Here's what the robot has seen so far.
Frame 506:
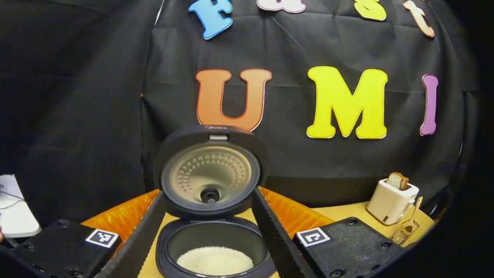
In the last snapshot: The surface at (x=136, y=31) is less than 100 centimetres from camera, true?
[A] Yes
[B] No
[A]
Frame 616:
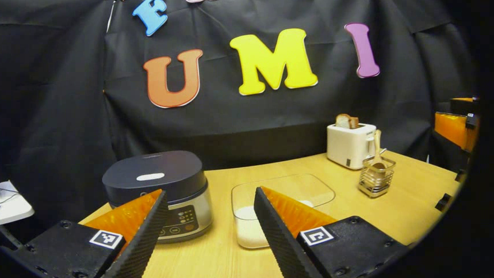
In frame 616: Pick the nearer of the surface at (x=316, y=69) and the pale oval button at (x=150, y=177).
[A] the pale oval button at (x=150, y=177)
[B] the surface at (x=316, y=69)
[A]
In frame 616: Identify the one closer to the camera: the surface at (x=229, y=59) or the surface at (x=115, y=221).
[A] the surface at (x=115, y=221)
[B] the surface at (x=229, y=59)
[A]
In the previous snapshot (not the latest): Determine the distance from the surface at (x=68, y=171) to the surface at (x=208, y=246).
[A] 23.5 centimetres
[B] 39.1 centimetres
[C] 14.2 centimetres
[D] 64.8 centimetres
[D]
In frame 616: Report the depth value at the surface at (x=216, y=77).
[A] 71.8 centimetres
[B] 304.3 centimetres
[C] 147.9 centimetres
[A]
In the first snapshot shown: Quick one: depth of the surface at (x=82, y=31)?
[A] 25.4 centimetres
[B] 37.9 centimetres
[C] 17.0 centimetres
[B]
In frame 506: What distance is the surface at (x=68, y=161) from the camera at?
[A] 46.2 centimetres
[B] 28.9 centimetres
[A]
